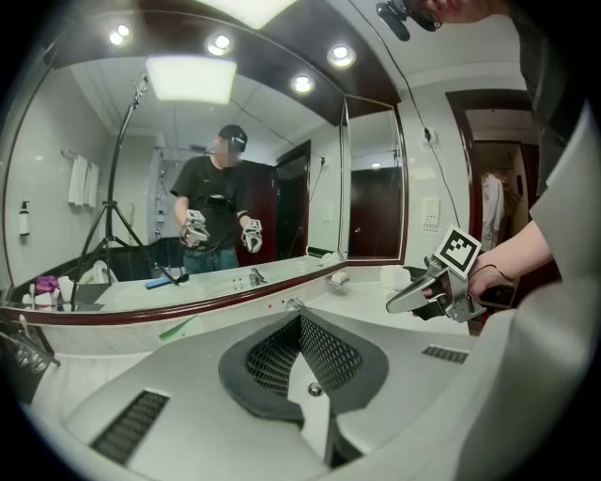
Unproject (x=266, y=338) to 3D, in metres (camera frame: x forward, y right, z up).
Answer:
(0.067, -0.017, -0.055)

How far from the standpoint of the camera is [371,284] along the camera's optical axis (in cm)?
72.7

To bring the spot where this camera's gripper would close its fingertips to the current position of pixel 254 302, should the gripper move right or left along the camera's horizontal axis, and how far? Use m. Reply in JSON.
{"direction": "left", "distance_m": 0.139}

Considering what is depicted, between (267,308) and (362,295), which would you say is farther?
(362,295)

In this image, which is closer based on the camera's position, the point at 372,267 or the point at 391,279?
the point at 391,279

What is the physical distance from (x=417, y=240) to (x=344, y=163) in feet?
2.46

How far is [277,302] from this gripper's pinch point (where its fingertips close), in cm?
39.6

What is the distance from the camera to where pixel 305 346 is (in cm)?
9.0

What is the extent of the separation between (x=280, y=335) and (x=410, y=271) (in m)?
0.95

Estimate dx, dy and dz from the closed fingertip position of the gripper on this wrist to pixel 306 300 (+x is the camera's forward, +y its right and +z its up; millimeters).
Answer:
(445, 30, -203)

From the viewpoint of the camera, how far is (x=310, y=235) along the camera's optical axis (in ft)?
4.44

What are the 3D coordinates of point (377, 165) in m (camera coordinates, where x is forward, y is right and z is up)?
(0.859, 0.569, 0.511)

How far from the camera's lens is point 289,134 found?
4.699ft

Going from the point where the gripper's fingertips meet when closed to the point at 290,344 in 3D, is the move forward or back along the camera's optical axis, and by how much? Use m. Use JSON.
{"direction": "back", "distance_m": 0.023}

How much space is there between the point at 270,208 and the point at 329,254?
3.780 feet

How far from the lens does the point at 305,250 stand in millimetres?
1408

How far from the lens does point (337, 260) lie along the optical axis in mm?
900

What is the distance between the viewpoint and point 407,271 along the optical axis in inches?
25.74

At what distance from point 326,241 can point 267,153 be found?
1.55 meters

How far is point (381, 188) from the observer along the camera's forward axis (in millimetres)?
867

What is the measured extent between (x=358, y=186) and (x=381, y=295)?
0.78m

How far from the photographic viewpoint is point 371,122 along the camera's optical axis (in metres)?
0.81

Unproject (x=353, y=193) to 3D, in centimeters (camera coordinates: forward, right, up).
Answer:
(102.5, 43.4, 34.8)

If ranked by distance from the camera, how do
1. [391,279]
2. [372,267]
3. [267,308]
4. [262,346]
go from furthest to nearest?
1. [372,267]
2. [391,279]
3. [267,308]
4. [262,346]

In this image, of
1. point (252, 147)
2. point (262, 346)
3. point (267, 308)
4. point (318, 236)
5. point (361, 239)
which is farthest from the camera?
point (252, 147)

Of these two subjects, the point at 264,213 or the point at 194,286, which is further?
the point at 264,213

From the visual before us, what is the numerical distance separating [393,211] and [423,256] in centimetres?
34.4
